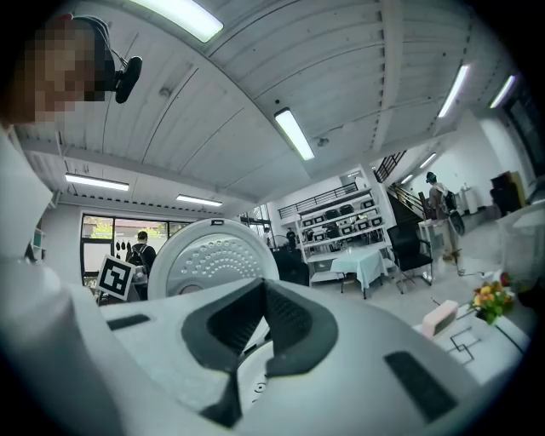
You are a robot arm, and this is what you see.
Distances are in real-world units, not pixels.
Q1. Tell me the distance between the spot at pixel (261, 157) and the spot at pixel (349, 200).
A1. ~224 cm

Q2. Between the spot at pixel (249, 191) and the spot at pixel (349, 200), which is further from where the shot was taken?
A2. The spot at pixel (249, 191)

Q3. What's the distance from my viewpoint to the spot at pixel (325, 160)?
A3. ~285 cm

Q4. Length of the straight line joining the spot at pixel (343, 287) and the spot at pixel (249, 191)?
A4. ~334 cm

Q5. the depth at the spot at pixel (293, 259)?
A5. ~99 cm

